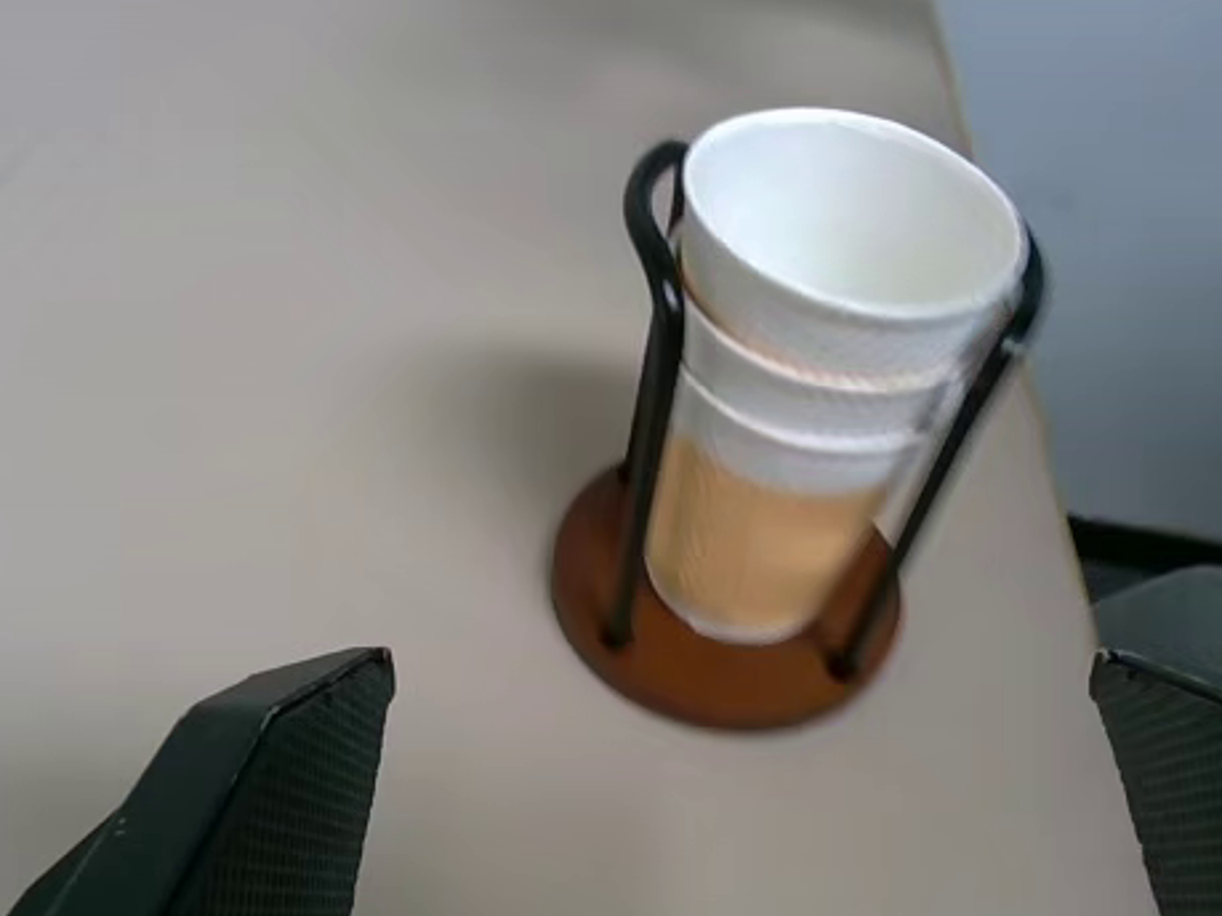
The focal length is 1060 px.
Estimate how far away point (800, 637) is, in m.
0.304
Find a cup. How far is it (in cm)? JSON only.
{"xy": [847, 246], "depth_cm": 24.3}
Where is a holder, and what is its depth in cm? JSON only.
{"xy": [704, 680], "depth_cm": 29.2}
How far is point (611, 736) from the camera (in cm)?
28.6
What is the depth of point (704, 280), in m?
0.214
